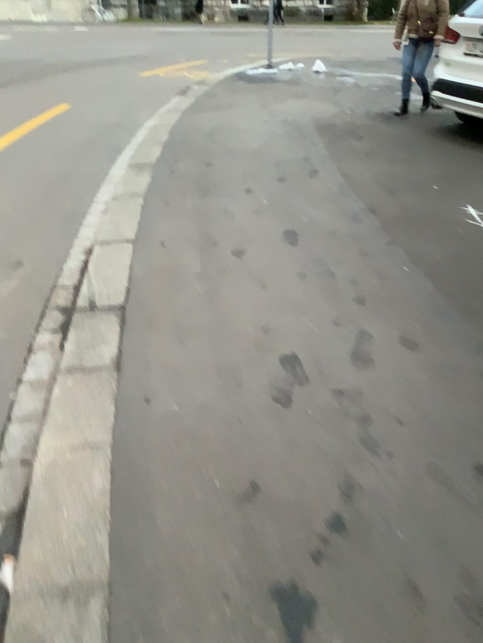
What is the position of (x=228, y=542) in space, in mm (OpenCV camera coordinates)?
(-31, 620, 1442)

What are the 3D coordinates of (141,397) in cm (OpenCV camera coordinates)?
(-38, 31, 202)

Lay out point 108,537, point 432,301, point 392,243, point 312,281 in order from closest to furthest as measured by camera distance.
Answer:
1. point 108,537
2. point 432,301
3. point 312,281
4. point 392,243

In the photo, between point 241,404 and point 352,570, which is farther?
point 241,404

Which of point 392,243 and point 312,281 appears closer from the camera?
point 312,281

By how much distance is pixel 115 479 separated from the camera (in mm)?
1646

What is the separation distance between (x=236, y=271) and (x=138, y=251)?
0.68 meters

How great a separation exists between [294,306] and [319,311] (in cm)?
13

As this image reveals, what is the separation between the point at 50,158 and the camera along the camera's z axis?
5.00m

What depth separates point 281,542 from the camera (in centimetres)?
144

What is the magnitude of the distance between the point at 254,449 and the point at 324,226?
82.2 inches

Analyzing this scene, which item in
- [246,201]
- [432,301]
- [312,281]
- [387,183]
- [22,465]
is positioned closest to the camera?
[22,465]

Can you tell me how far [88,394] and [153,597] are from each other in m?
0.93

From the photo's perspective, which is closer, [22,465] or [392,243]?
[22,465]

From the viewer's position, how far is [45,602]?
1316mm

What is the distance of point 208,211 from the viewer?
3764 millimetres

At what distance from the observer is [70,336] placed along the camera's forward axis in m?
2.48

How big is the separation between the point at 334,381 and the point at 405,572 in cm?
81

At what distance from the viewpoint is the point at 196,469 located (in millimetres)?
1669

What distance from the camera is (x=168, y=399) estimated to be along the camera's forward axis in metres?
2.00

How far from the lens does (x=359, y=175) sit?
4441mm

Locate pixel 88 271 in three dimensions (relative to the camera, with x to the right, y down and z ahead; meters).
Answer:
(-0.87, -0.25, 3.04)

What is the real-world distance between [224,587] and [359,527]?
41cm
